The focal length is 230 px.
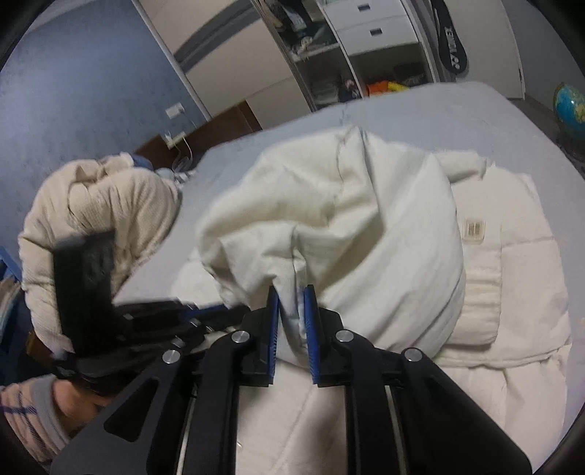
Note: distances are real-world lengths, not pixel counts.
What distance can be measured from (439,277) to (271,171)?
154 mm

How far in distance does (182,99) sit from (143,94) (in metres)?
0.38

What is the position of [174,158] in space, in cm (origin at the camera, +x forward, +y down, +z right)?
(143.1, -58.6, -84.9)

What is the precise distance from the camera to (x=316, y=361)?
6.9 centimetres

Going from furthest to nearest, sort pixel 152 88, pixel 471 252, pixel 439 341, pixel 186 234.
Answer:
pixel 152 88
pixel 186 234
pixel 471 252
pixel 439 341

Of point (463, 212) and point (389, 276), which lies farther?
point (463, 212)

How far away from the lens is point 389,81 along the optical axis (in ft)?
4.17

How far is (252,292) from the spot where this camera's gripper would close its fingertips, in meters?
0.03

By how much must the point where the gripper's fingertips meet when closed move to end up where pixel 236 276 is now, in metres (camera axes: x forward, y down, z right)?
(0.018, -0.011, -0.038)

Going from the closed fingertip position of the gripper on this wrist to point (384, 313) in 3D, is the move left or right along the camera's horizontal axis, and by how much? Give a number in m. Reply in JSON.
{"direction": "right", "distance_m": 0.058}

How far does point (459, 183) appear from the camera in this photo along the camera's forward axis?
0.722 ft

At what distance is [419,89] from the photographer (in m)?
0.60

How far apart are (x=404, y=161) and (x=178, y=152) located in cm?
162.9

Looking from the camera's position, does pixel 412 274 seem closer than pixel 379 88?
Yes

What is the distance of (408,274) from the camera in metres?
0.14

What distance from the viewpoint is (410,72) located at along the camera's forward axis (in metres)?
1.21

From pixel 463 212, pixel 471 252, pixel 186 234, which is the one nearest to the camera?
pixel 471 252

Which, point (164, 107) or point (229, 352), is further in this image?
point (164, 107)

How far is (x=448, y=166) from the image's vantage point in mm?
232

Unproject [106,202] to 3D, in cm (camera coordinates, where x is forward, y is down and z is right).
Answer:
(54.1, -11.7, -59.3)

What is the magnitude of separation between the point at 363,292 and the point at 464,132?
490mm

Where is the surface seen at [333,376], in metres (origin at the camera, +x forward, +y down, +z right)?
(0.063, 0.045, 0.014)

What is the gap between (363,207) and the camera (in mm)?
163

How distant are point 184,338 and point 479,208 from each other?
295 mm

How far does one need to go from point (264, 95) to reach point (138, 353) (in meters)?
1.74

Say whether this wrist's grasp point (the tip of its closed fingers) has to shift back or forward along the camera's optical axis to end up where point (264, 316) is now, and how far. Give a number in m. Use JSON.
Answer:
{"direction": "back", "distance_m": 0.036}

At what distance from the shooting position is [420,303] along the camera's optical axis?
0.13 meters
